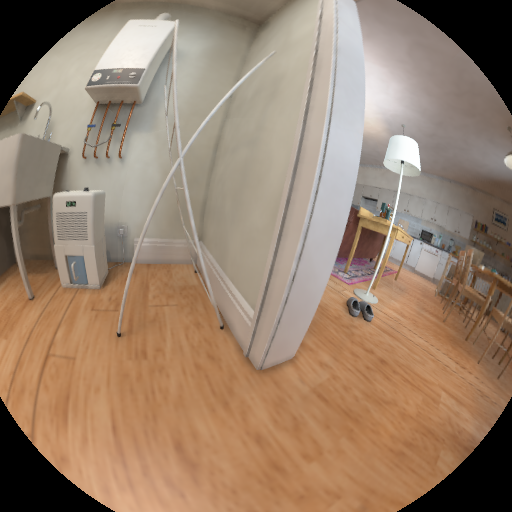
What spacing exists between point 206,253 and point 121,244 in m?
0.69

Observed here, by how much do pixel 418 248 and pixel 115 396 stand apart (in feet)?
18.19

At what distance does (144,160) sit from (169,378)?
127.6 centimetres

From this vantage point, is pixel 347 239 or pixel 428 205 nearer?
pixel 347 239

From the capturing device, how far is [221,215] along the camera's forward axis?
960 millimetres

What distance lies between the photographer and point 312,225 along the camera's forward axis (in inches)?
16.50

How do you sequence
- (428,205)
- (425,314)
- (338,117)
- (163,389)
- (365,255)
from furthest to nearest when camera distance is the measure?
(428,205), (365,255), (425,314), (163,389), (338,117)

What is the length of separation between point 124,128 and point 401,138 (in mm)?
2172

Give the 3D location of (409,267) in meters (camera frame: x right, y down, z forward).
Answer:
(4.145, 0.311, 3.473)

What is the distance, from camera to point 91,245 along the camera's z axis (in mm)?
638

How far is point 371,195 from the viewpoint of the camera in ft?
15.22

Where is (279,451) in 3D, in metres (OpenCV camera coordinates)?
(0.067, 0.557, 0.272)

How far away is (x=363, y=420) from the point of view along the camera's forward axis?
0.35 metres

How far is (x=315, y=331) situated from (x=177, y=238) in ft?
3.79

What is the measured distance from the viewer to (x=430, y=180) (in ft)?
9.80

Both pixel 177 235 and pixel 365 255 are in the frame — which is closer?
pixel 177 235

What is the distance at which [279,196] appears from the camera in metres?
0.52

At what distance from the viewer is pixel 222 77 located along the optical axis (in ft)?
2.87

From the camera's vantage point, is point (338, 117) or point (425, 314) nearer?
point (338, 117)

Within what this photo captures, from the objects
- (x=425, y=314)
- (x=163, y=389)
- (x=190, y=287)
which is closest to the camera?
(x=163, y=389)

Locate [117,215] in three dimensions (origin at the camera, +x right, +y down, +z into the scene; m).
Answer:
(-0.993, -0.290, 0.965)

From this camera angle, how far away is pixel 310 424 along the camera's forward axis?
1.202 ft

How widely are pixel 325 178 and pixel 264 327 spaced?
1.573 ft
